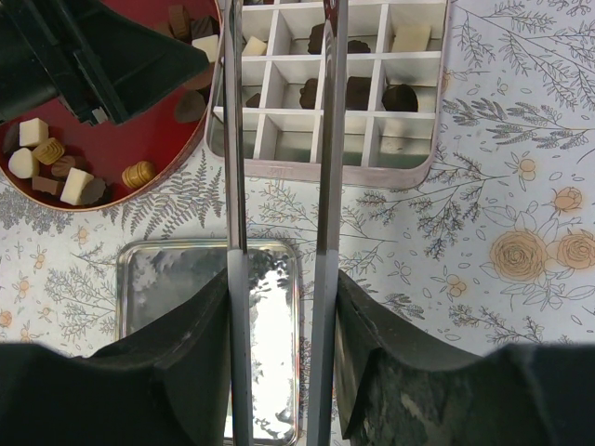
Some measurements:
### Give me the depth of the spot at (584, 242). (in centimetres) Tell me briefly.
Approximately 30.4 centimeters.

### What's the length of the vector from the spot at (471, 301) to the spot at (475, 168)? (in centimetres) Tell me briefly.
About 10.7 centimeters apart.

### How far away does the spot at (63, 321) sit from the point where this was shot? (in centimetres) Tell me briefly.
About 41.2 centimeters from the camera.

### What's nearer the camera in this picture, the spot at (178, 302) or the spot at (575, 175)? Answer in a sentence.
The spot at (575, 175) is closer.

### The spot at (475, 168) or the spot at (73, 47): which one is nearer the camera? Tell me briefly.
The spot at (73, 47), it seems.

### If I'm looking through this camera, how far away is the spot at (471, 301)? (in centimetres) Tell me briefly.
Maybe 31.8 centimeters.

### How far is the spot at (584, 242) located from the spot at (73, 47)? (in centimetres) Tell me briefly.
36.8 centimeters

